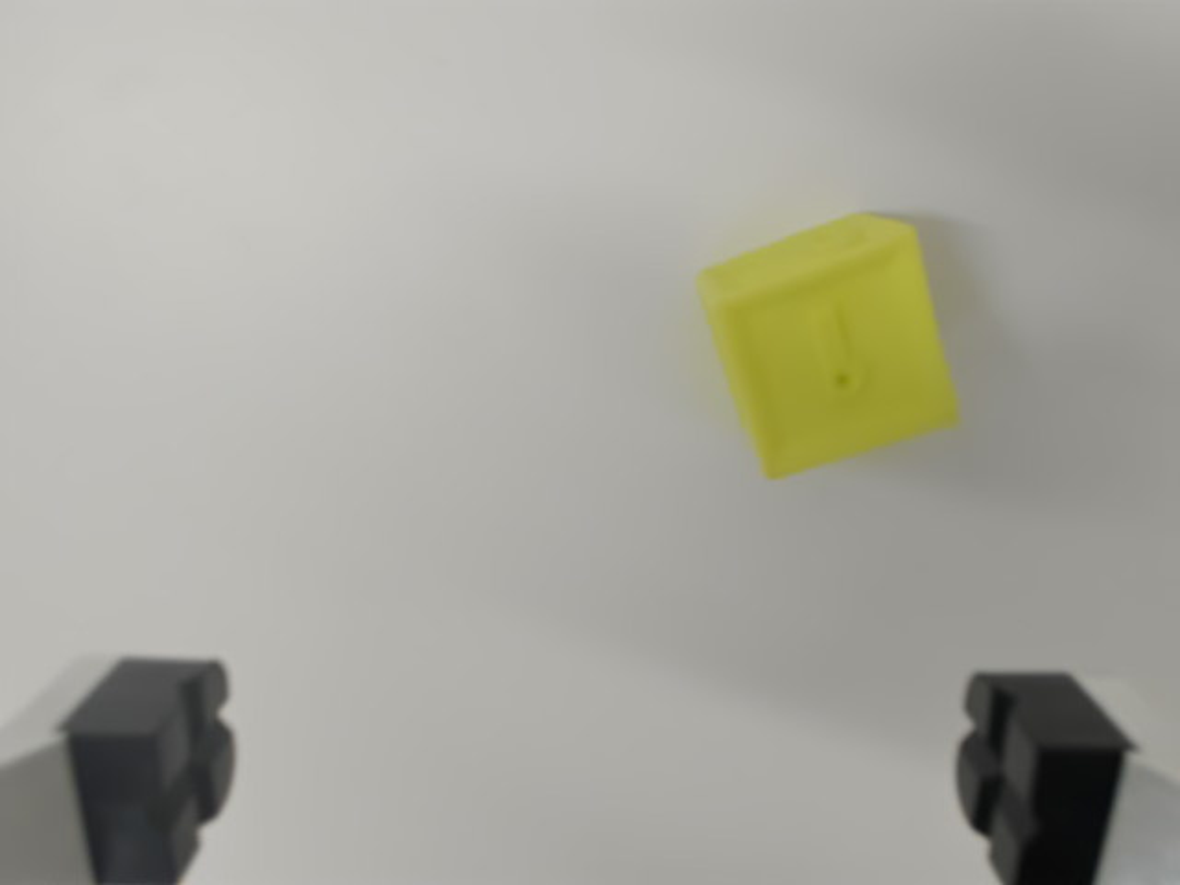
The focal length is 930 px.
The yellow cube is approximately 6 cm in width.
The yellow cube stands 5 cm high.
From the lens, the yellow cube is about 25 cm away.
